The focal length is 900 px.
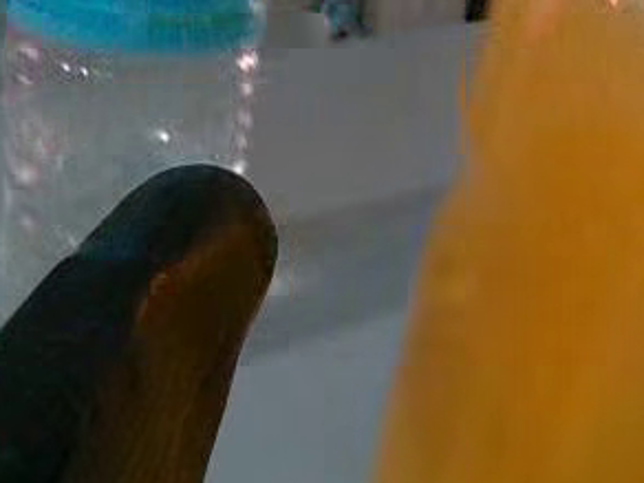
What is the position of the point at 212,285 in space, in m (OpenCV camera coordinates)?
(-0.010, 0.004, 0.087)

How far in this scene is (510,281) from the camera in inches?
4.46

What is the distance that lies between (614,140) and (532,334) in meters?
0.029

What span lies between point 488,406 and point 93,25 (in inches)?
4.73

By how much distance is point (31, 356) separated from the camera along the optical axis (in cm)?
6.9

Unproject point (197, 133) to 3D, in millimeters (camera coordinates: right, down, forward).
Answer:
(-29, -26, 217)

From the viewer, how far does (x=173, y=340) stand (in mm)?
78

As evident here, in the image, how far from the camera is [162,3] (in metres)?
0.193

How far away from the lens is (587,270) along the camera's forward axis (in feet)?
0.346

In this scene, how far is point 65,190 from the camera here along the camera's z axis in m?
0.221

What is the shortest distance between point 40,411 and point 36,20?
14.9 centimetres

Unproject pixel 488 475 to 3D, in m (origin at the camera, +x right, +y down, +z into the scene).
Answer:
(0.024, 0.033, 0.127)

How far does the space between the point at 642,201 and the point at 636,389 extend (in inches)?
1.05

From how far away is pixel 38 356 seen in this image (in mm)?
69

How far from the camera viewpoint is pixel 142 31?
19.6 cm

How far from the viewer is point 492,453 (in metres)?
0.125
